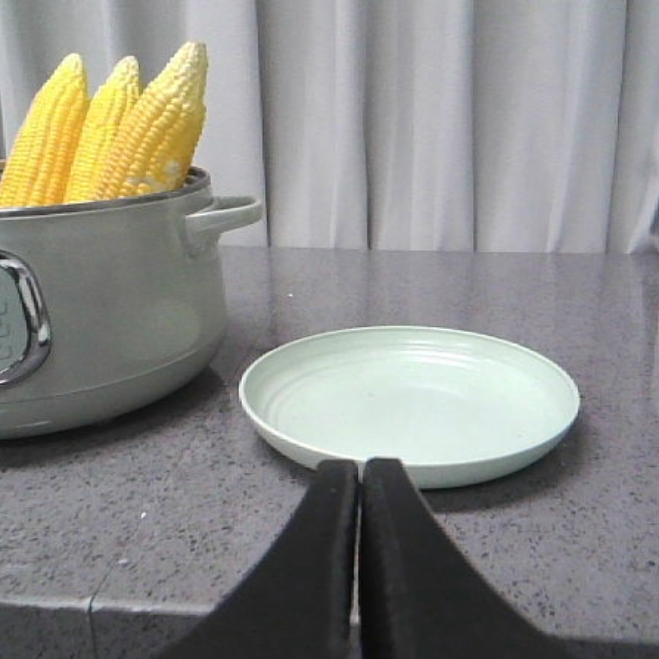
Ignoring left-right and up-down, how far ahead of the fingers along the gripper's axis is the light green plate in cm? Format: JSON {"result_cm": 30}
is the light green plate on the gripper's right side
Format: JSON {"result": true}
